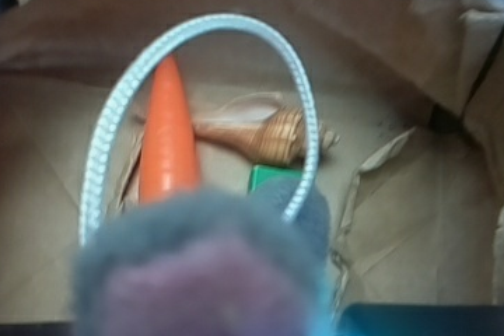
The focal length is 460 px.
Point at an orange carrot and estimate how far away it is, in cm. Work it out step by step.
Pixel: (170, 165)
Opposite edges: (144, 129), (192, 129)
Apparent span = 192 − 144 = 48 px
Real span ≈ 2.3 cm
Distance from the camera = focal length × real span ÷ apparent span = 460 × 2.3 ÷ 48 = 22.0 cm
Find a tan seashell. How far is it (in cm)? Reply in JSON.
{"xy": [272, 142], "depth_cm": 21.3}
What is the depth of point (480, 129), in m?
0.179
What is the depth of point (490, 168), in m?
0.189
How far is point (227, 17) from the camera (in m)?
0.220
